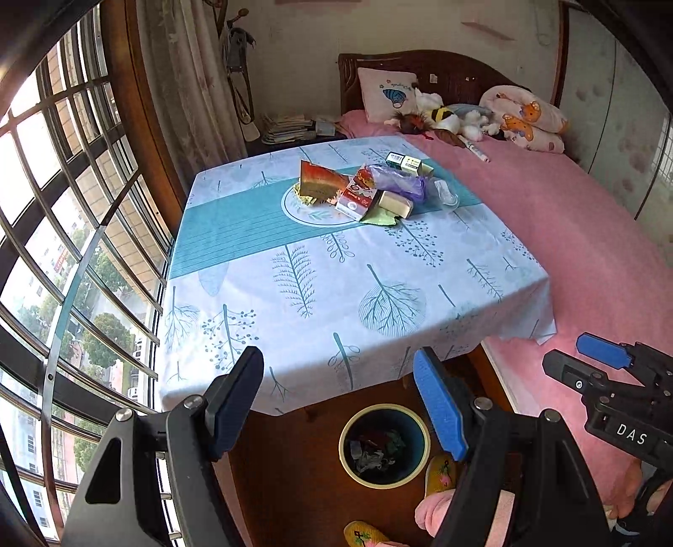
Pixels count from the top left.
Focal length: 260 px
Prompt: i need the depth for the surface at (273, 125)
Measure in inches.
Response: About 46.0 inches from the camera.

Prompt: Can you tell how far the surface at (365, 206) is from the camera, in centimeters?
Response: 42.6 centimeters from the camera.

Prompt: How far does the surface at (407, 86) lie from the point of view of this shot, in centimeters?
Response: Around 114.7 centimeters.

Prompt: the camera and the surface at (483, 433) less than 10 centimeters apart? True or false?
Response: true

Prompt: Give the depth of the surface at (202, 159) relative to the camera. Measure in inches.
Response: Maybe 33.5 inches.

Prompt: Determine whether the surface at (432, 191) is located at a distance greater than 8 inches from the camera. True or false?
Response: true

